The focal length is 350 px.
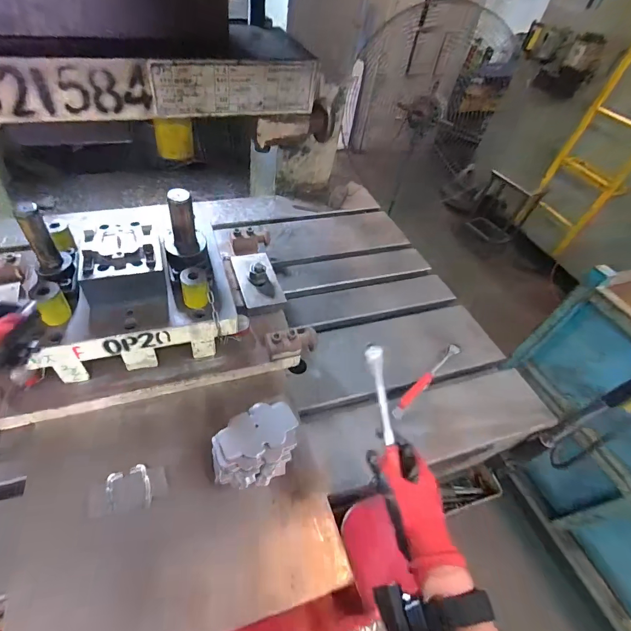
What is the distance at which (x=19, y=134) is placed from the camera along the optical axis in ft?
4.04

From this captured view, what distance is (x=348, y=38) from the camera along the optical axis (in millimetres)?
937

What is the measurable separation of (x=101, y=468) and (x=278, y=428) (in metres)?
0.28

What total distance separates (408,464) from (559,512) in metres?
2.22

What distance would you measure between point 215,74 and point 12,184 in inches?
58.22

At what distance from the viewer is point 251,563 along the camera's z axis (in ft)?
1.57

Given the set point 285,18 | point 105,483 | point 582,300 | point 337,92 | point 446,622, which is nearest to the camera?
point 446,622

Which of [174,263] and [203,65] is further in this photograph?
[174,263]

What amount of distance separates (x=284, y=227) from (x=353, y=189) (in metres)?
0.37

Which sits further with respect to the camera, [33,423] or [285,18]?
[285,18]

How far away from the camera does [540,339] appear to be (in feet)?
5.81

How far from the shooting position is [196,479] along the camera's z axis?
51.9cm

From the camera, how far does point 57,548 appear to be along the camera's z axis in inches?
17.48

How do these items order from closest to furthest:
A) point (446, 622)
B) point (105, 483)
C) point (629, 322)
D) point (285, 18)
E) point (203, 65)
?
point (203, 65) < point (446, 622) < point (105, 483) < point (285, 18) < point (629, 322)

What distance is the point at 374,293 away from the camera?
0.88 m

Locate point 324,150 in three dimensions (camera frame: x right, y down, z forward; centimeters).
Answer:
(2.0, -53.0, 113.9)

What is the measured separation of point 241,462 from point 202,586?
0.539 feet

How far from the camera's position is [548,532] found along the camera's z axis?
197.1 centimetres

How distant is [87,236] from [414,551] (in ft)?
2.09

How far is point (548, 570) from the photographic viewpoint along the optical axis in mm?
2005

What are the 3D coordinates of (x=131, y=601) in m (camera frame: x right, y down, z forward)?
(-0.240, 0.368, 0.437)

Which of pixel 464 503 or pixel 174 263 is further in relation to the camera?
pixel 464 503

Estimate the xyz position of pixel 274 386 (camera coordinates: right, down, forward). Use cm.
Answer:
(-8.1, 13.0, 65.5)
